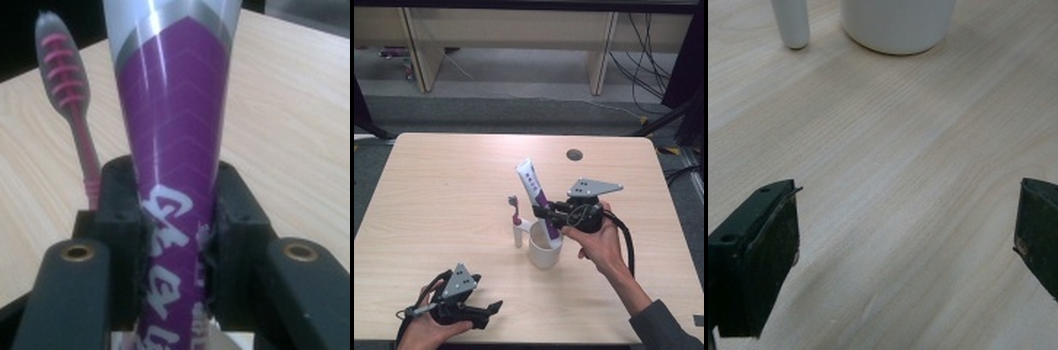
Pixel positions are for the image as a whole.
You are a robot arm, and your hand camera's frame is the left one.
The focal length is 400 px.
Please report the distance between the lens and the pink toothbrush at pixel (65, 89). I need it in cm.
11.5
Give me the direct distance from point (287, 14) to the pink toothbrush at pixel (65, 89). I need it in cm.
218.4
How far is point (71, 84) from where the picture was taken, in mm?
115
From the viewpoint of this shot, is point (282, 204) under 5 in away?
no
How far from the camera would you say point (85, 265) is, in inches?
2.6
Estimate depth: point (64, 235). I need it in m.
0.292
